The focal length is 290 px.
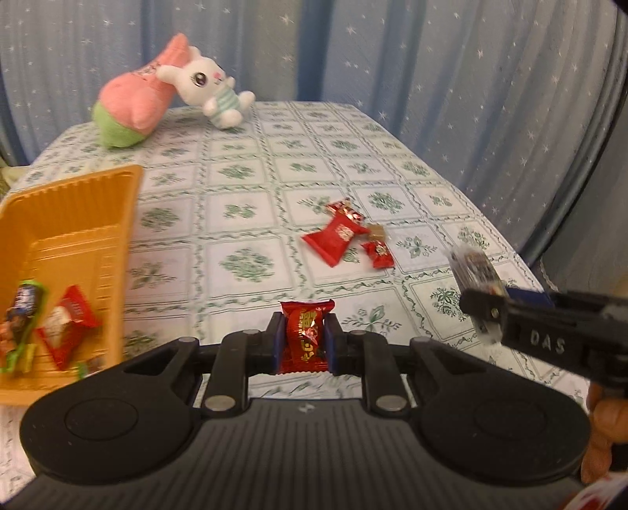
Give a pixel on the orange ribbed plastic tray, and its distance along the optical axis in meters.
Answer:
(78, 235), 0.285 meters

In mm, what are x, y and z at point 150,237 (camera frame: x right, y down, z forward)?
(-177, -13, 301)

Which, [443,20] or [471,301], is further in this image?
[443,20]

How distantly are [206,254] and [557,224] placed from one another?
1290 millimetres

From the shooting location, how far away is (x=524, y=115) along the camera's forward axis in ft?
2.53

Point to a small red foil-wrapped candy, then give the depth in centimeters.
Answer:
[305, 337], 12.8 centimeters

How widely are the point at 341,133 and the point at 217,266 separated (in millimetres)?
404

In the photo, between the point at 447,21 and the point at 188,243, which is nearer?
the point at 188,243

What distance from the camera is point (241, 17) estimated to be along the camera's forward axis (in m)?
0.59

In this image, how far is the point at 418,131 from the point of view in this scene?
83.0 centimetres

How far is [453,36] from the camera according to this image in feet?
1.94

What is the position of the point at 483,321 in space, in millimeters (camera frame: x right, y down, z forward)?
(122, 50, 170)

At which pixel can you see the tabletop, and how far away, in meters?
[243,164], 0.420 meters

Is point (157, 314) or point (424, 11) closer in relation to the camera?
point (157, 314)

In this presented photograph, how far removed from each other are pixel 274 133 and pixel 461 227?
1.203ft

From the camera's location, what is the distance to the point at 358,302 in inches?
10.66

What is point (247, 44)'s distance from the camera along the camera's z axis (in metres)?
0.64

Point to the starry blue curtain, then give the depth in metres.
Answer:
(431, 59), 0.659 metres

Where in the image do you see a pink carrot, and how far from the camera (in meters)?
(168, 86), 0.437 meters

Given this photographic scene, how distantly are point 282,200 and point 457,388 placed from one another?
1.088ft

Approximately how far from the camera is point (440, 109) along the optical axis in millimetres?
762

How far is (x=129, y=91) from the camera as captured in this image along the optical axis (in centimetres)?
38.0
